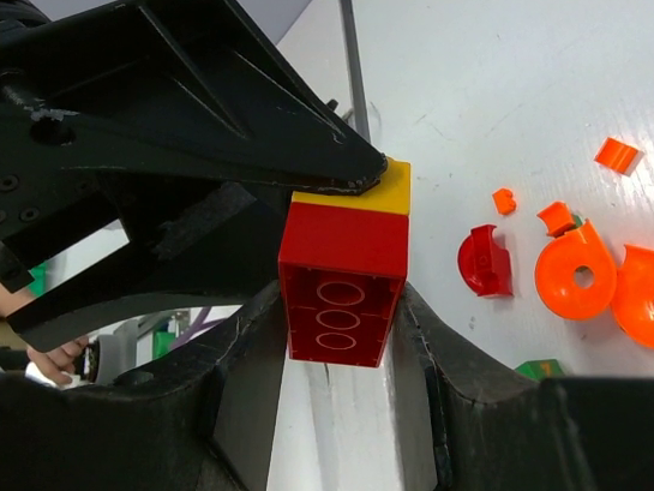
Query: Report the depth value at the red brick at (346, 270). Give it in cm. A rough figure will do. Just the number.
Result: 11
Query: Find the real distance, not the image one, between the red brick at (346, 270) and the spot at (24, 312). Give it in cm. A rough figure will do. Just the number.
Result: 13
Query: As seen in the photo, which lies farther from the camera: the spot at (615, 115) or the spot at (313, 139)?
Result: spot at (615, 115)
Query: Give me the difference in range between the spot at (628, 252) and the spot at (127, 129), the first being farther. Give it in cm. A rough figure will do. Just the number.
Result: 13
